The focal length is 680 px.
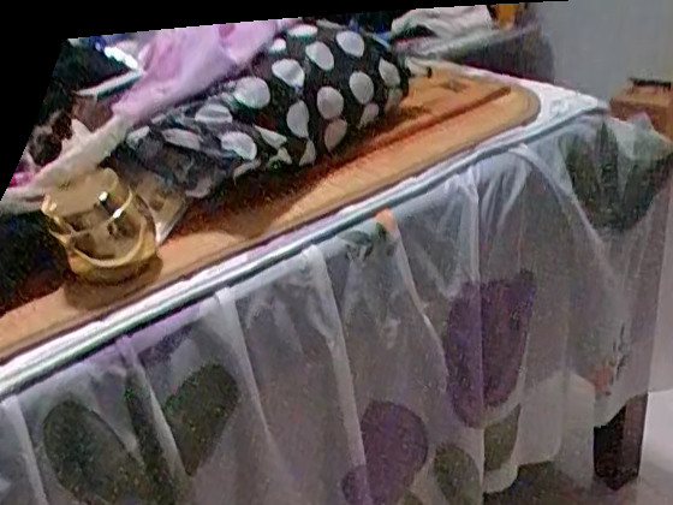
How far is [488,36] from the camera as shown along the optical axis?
1815mm

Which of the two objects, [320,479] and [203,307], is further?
[320,479]

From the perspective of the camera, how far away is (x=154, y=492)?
48.6 centimetres

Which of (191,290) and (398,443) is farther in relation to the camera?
(398,443)

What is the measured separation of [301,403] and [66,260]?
0.670 ft

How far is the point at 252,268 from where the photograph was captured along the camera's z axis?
51.0cm

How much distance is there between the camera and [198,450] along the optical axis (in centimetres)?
49.2

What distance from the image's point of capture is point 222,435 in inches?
19.77

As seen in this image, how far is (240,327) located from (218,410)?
0.062m

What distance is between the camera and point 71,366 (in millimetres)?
451

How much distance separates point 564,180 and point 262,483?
37.8 cm

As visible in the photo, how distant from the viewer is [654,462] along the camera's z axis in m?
0.847

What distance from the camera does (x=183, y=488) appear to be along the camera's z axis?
49.6cm

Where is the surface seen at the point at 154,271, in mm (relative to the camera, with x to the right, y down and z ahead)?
(-138, 14, 520)

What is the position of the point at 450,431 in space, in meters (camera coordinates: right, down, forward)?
(0.105, 0.165, 0.632)

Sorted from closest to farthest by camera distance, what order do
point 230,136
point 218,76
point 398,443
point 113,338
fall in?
point 113,338, point 230,136, point 218,76, point 398,443

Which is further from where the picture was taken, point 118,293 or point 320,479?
point 320,479

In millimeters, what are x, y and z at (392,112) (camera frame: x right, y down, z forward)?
(56, -140, 683)

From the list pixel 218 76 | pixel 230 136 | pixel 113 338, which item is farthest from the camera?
pixel 218 76

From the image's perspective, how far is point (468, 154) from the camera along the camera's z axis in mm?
604

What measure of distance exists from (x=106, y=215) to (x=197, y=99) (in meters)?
0.129

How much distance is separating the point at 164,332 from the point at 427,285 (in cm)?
22.1

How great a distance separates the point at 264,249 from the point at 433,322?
0.164 meters
